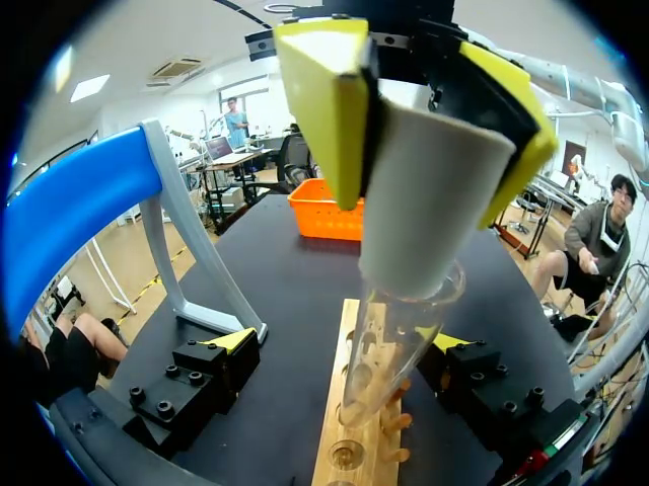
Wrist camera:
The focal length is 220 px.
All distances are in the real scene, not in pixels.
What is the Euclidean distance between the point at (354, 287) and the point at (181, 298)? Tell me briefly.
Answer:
About 271 mm, straight-line.
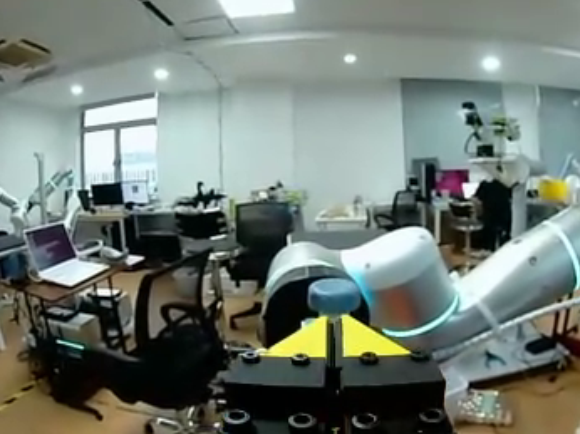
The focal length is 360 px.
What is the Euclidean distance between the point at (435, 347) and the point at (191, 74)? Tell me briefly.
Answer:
About 4548 mm, straight-line.
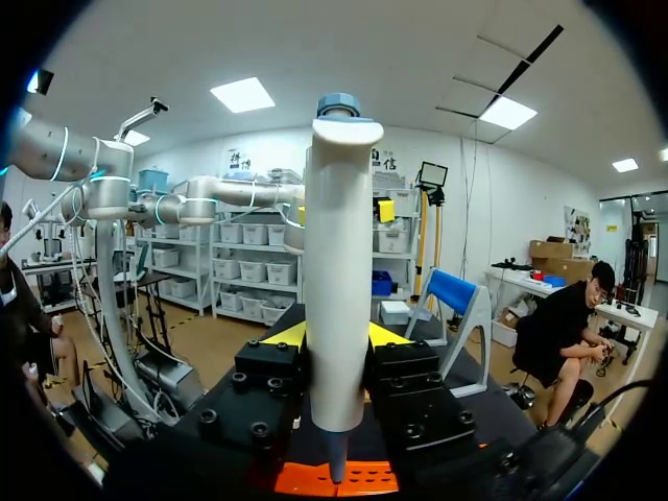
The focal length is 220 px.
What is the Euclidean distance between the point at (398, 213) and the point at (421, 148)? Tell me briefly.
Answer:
About 1184 mm, straight-line.
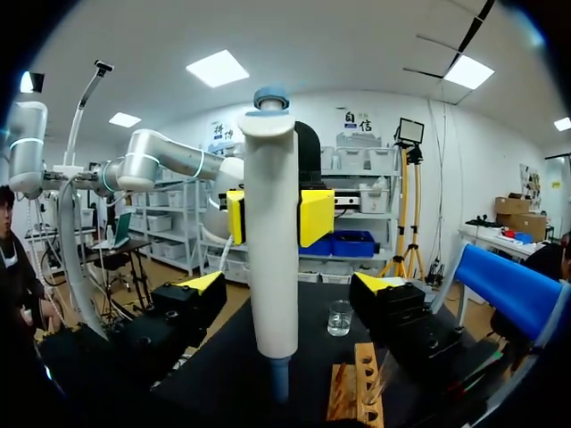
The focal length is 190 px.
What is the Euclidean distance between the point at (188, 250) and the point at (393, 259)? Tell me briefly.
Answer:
About 2477 mm, straight-line.
